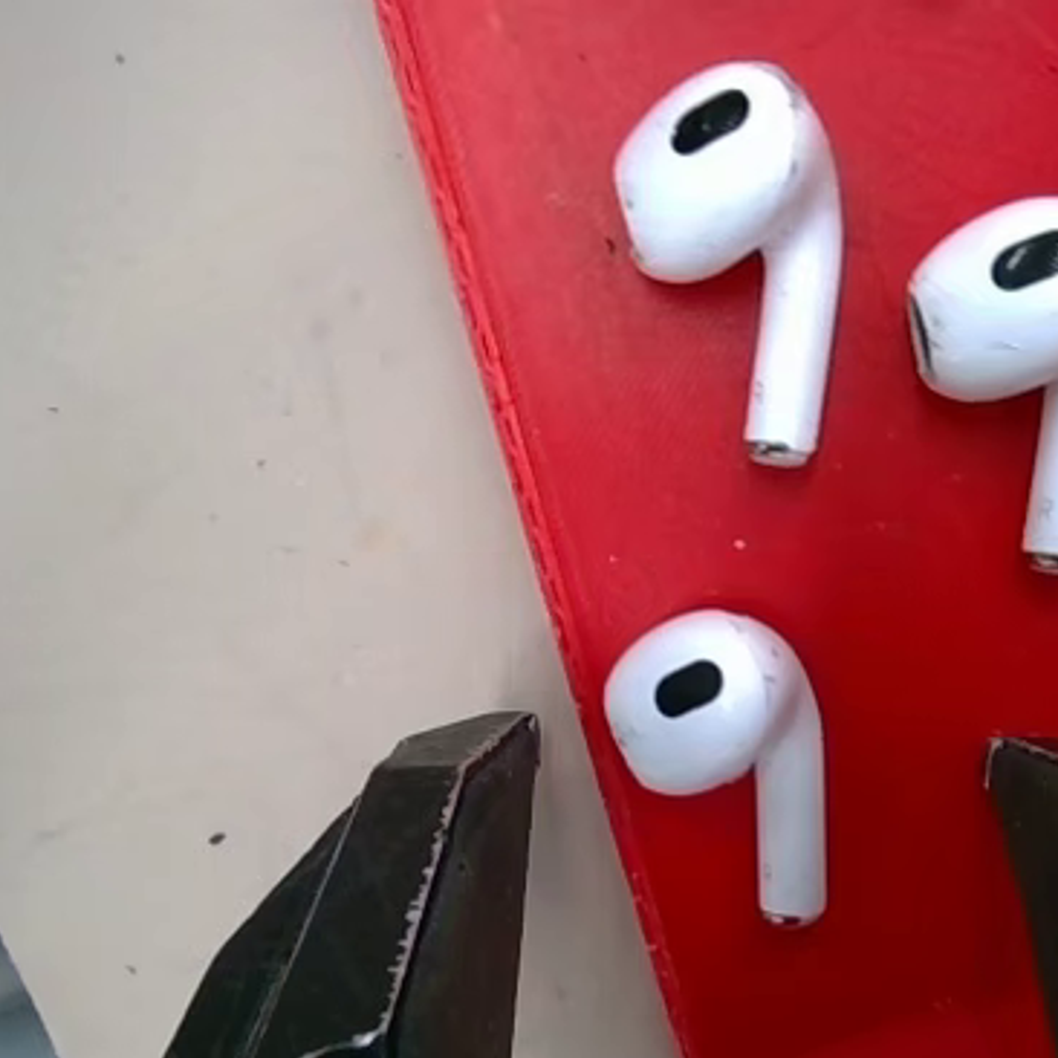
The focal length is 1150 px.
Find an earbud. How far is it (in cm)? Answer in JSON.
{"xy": [727, 171], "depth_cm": 9.0}
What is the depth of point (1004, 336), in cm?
9.3
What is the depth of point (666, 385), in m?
0.102
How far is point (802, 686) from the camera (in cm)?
10.3
